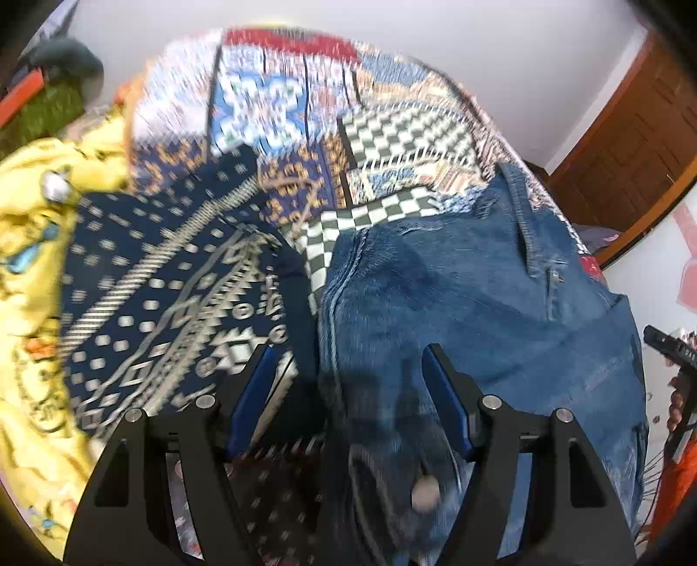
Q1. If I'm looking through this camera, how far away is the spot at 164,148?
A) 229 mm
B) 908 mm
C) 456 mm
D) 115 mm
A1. A)

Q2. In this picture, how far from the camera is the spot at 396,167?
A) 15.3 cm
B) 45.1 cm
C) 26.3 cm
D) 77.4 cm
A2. C)

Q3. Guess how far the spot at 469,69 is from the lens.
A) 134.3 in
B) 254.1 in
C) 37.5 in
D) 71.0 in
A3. C)

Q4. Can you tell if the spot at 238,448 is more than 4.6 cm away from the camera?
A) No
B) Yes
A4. B)

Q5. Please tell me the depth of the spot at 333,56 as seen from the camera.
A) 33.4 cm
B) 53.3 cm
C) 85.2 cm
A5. A)

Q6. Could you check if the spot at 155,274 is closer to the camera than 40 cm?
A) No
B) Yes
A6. B)

